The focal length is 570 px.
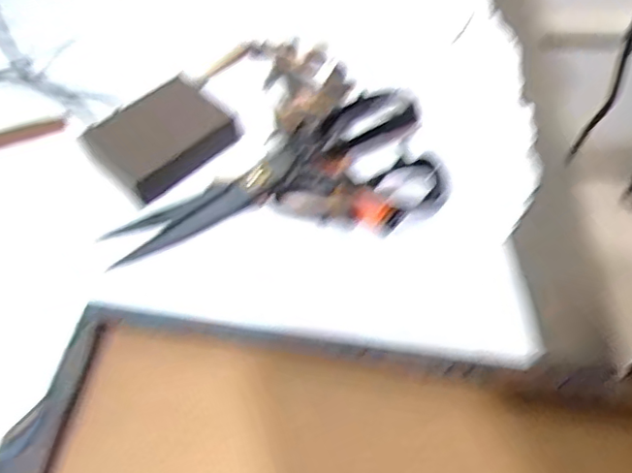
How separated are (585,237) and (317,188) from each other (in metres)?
1.081

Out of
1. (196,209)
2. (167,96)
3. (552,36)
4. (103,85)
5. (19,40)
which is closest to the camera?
(196,209)

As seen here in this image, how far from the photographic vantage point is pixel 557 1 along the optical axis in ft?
3.068

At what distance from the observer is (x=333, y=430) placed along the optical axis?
278mm

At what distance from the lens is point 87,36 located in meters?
0.619

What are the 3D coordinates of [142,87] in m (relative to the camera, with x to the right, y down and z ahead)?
(-0.215, -0.185, 0.708)

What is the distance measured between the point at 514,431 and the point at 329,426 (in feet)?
0.291

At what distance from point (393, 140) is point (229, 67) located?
161 mm

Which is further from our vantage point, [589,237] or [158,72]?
[589,237]

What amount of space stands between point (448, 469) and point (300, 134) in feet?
0.816

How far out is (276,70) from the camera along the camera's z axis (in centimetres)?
46.5

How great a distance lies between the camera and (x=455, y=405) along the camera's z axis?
277 mm

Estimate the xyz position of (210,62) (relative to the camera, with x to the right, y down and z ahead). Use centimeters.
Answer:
(-13.3, -21.9, 71.7)

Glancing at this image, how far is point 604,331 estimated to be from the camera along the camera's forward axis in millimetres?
1311

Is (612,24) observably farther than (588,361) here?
No

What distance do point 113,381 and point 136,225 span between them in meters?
0.124

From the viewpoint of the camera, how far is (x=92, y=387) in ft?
0.976

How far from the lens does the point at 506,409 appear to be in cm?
27.7

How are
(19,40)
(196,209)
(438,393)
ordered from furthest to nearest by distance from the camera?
(19,40) > (196,209) > (438,393)

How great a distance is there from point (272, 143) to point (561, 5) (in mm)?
759

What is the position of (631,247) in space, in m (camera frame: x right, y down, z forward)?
(0.706, 0.025, 1.274)

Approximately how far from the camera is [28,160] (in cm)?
44.0

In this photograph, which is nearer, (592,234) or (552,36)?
(552,36)
